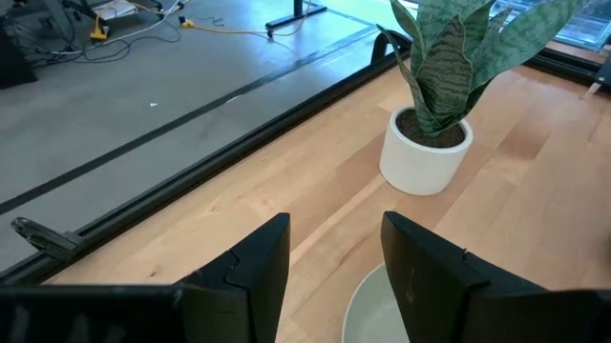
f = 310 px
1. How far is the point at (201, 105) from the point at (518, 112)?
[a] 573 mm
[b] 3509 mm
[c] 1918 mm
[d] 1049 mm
c
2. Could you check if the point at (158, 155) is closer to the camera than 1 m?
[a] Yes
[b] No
b
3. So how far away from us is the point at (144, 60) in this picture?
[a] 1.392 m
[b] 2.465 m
b
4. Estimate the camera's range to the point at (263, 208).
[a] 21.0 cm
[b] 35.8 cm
b
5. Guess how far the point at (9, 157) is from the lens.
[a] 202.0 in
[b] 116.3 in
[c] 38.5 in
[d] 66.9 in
d
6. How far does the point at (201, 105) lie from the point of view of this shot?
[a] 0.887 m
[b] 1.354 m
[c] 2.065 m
c
